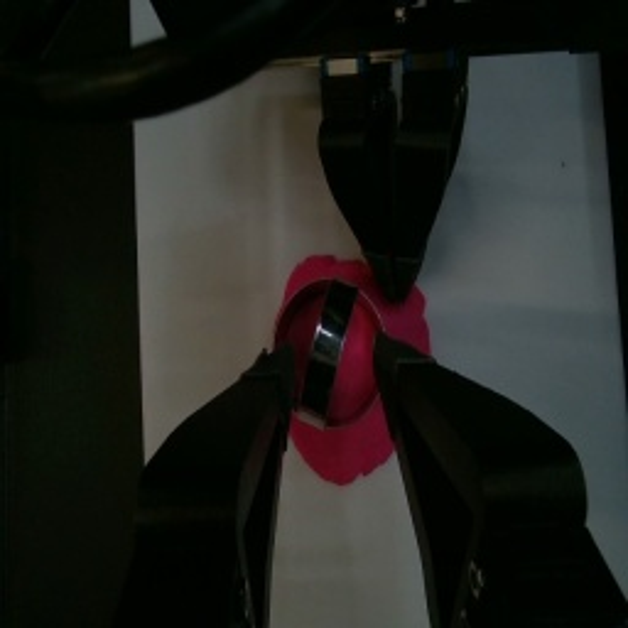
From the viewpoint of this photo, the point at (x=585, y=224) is 21 cm away.
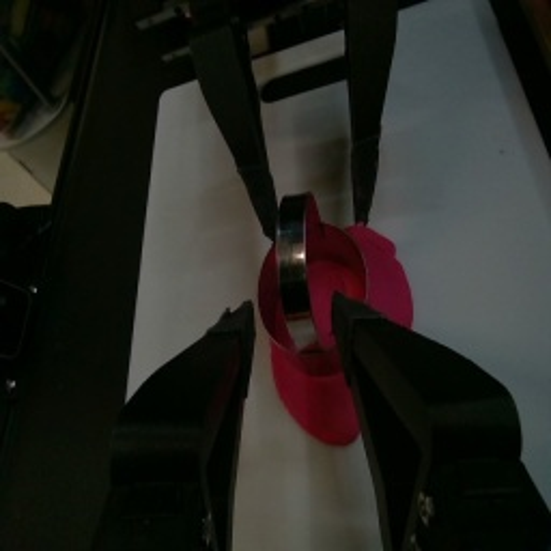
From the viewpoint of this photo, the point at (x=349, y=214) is 23 cm away.
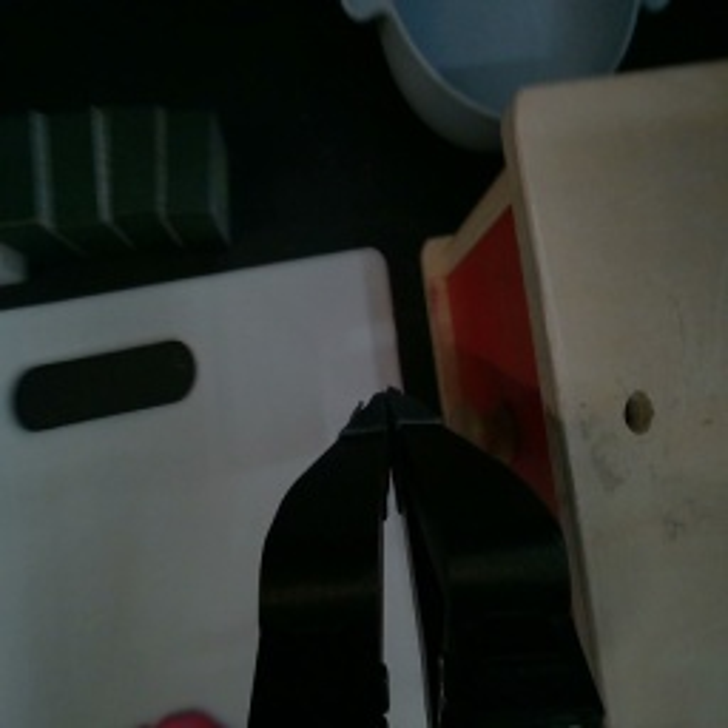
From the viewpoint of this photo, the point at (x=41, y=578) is 19 cm away.
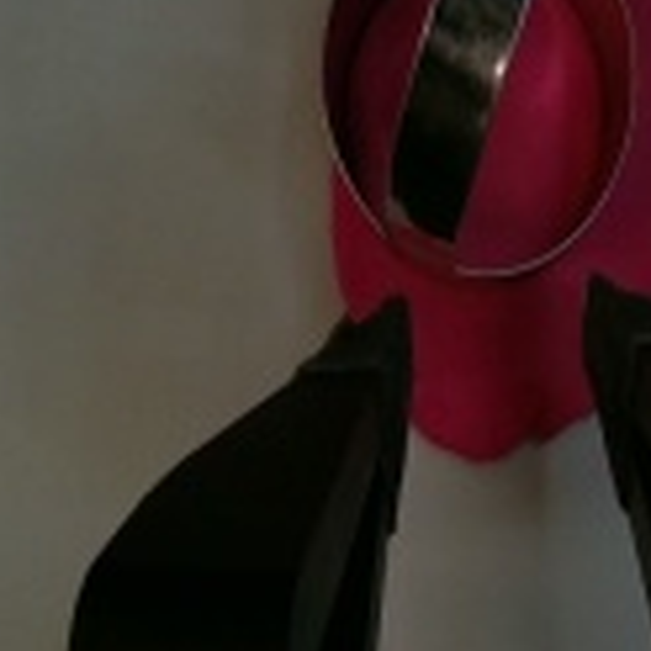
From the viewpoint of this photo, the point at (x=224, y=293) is 19 cm away.
